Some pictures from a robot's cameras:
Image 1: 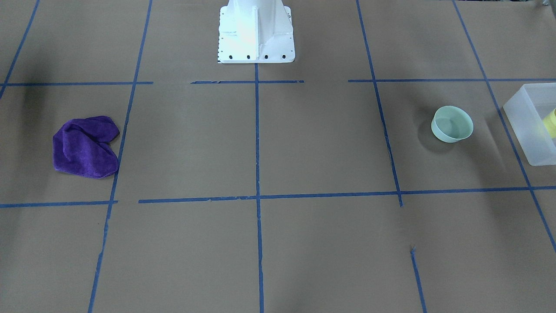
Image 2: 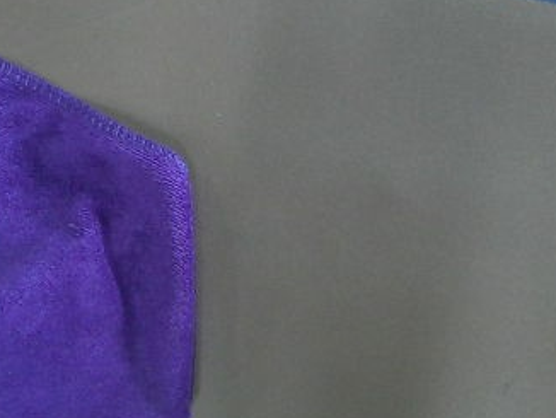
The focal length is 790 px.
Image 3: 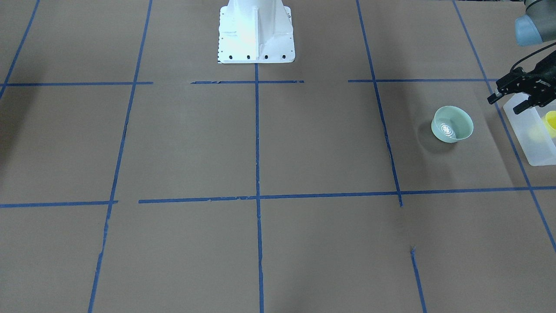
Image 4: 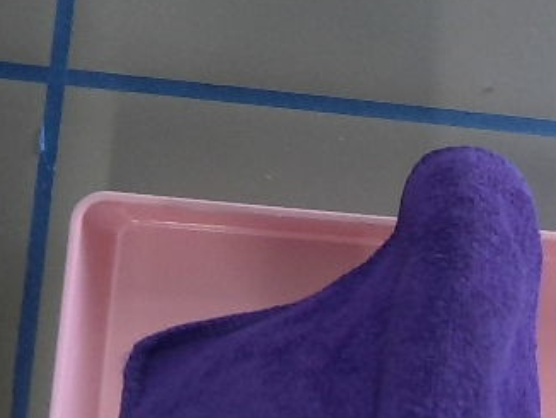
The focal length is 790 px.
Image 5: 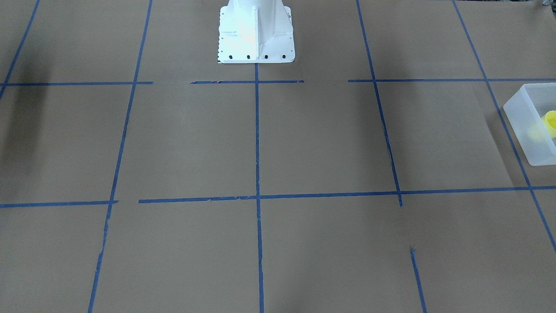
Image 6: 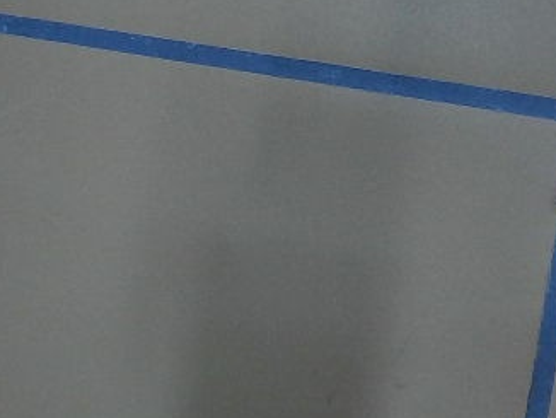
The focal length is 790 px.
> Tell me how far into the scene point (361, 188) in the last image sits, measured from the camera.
Around 37.4 cm.
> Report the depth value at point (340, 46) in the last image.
About 38.0 cm from the camera.
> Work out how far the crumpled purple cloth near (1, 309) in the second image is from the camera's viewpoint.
About 28.7 cm from the camera.
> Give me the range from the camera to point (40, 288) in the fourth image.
Somewhere near 45.8 cm.
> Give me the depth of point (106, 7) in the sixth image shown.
40.0 cm or so.
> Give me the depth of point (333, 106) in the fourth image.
I'd say 47.9 cm.
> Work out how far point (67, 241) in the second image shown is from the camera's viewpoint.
Roughly 31.4 cm from the viewpoint.
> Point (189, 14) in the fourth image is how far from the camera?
Around 47.4 cm.
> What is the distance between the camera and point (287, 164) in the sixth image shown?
Approximately 38.0 cm.
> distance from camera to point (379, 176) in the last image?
Somewhere near 37.3 cm.
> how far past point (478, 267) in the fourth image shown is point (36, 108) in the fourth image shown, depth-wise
Point (36, 108) in the fourth image shown sits 30.4 cm further back.
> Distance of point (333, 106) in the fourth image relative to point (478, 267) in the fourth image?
My estimate is 32.8 cm.
